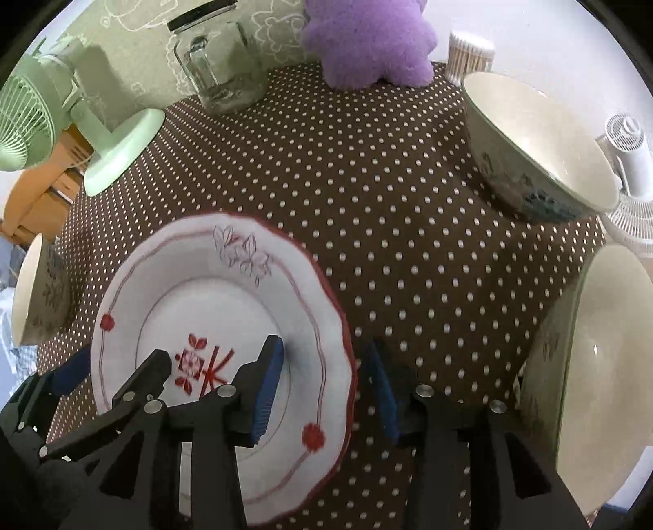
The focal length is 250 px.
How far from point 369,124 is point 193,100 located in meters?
0.28

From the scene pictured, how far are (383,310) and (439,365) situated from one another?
0.04 meters

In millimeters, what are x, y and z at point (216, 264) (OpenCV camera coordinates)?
(-63, -8, 136)

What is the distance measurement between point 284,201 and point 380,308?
0.316 ft

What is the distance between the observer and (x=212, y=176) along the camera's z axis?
18.8cm

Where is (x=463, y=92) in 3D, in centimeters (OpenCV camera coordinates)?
(7.9, -10.7, 9.7)

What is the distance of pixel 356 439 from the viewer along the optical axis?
0.11 meters

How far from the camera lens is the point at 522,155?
0.08 metres

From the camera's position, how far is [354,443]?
0.11 m

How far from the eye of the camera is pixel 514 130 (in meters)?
0.12

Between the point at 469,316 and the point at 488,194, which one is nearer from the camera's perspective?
the point at 469,316

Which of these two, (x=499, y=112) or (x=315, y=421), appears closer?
(x=315, y=421)

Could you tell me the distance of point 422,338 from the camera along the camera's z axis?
125 mm

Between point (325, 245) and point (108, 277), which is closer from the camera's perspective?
point (325, 245)

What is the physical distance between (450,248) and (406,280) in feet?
0.12

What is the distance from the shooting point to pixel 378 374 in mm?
93

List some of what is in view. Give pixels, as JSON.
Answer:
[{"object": "white fan", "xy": [629, 143]}]

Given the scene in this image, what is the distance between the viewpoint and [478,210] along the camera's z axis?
0.474 ft
